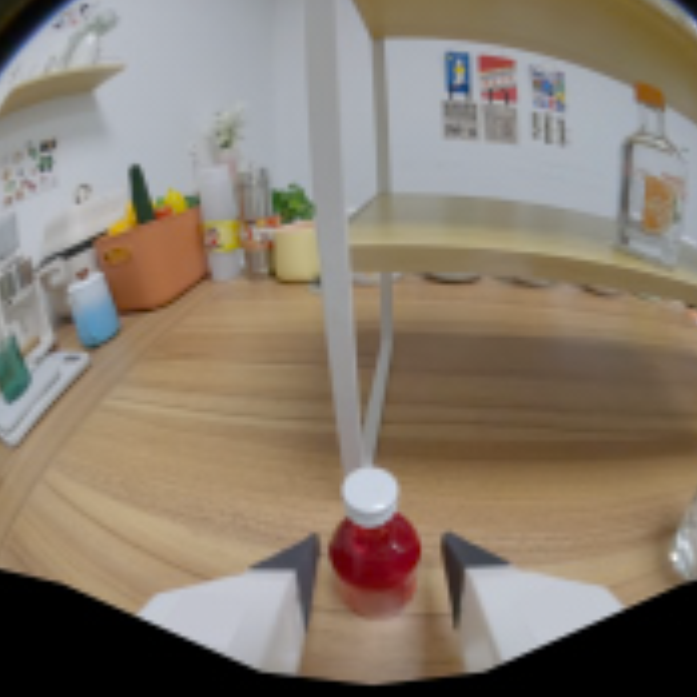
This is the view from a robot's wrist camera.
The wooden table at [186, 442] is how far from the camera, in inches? 10.3
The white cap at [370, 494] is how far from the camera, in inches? 4.0
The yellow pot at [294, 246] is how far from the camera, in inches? 20.6
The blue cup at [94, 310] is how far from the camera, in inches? 16.6
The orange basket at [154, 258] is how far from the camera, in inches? 19.4
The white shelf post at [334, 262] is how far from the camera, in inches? 5.1
